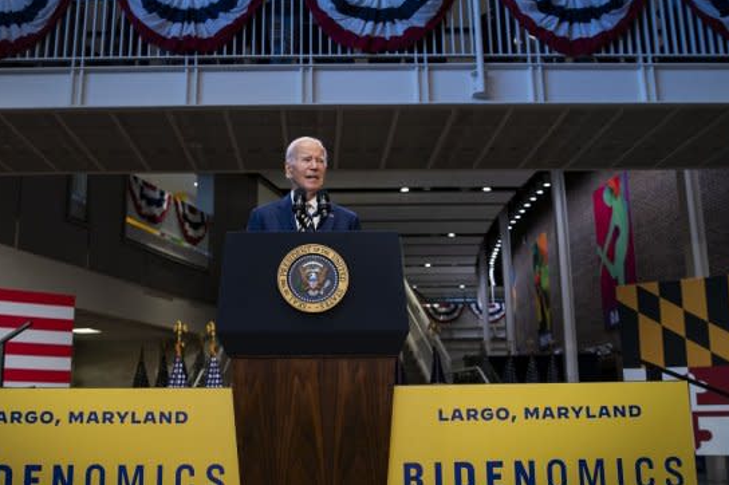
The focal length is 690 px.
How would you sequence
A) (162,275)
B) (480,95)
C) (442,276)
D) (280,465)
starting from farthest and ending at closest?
(442,276), (162,275), (480,95), (280,465)

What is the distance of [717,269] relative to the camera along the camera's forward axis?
568 inches

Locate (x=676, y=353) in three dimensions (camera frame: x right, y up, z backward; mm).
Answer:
(4129, -1470, -9322)

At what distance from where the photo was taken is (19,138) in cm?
919

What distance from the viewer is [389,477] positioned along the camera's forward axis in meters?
2.79

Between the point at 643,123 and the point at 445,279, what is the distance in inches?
1206

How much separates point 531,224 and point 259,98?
2136cm

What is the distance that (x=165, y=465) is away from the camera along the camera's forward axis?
9.34 ft

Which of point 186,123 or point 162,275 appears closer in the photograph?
point 186,123

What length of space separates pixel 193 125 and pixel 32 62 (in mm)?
2258

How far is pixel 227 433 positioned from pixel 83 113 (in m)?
6.92

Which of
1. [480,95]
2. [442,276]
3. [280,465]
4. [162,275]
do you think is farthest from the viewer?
[442,276]

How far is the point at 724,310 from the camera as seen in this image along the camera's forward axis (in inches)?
354

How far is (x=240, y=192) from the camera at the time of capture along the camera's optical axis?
70.6 feet

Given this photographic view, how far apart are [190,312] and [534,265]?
587 inches

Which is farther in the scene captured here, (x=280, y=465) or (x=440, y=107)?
(x=440, y=107)

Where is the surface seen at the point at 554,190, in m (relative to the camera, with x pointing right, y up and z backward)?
(4.78, 1.30, -17.63)

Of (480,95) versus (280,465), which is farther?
(480,95)

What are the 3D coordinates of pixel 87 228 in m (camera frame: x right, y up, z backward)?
(-5.74, 0.29, -14.01)

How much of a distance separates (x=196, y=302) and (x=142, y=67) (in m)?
11.3

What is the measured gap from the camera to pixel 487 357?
735 inches

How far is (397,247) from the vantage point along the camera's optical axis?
263 centimetres

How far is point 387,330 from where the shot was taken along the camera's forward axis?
2.54 metres
